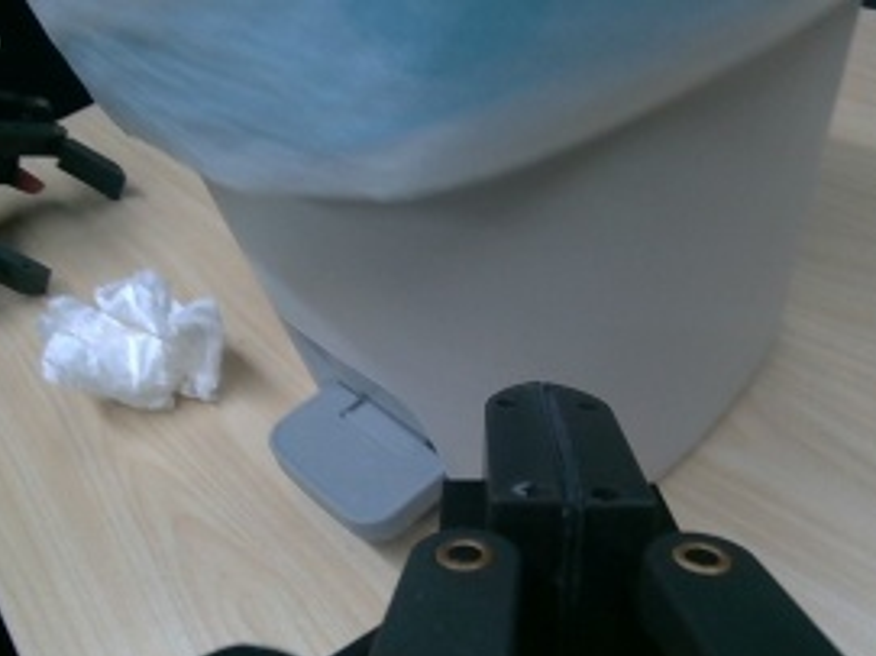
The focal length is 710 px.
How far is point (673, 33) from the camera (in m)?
0.116
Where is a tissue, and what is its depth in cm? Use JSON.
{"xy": [130, 347], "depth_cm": 29.9}
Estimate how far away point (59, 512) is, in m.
0.288
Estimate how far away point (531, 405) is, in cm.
11.2
